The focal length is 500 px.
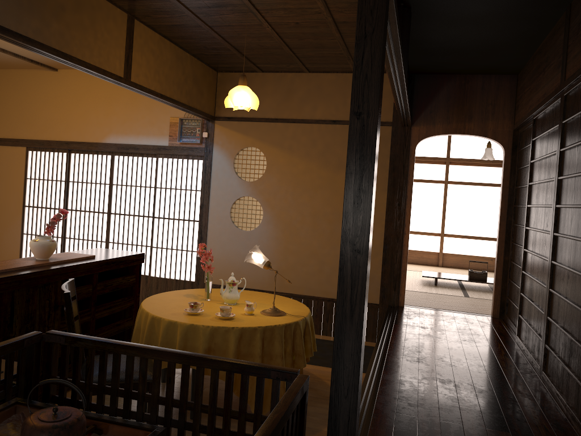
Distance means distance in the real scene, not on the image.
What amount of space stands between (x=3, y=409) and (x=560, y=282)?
3158 mm

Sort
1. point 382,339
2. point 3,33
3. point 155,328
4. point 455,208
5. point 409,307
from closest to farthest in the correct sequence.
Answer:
1. point 3,33
2. point 155,328
3. point 382,339
4. point 409,307
5. point 455,208

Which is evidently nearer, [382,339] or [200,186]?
[382,339]

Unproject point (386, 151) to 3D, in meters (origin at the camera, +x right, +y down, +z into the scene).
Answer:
(1.07, -0.58, 5.65)

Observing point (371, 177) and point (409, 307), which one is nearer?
point (371, 177)

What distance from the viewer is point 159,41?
15.8 feet

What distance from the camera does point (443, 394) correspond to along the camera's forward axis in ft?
10.1

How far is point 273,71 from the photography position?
5983 millimetres

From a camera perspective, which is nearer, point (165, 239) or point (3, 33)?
point (3, 33)

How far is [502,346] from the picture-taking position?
4.27m

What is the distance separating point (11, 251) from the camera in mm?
6935

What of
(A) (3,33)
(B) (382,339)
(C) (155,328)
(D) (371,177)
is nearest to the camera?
(D) (371,177)

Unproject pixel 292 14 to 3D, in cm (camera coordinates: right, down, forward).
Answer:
(2, -152, 406)

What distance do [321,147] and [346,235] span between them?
406 cm

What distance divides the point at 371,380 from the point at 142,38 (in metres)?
3.46

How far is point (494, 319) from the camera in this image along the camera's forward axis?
526 cm

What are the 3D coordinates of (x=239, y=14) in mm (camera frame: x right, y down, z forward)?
(-423, -1554, 4139)

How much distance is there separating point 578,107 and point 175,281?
189 inches

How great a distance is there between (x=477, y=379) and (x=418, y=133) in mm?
2931

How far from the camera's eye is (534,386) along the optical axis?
131 inches

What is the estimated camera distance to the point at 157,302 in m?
3.87

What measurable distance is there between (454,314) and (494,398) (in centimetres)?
236

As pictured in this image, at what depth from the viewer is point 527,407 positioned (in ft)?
9.69
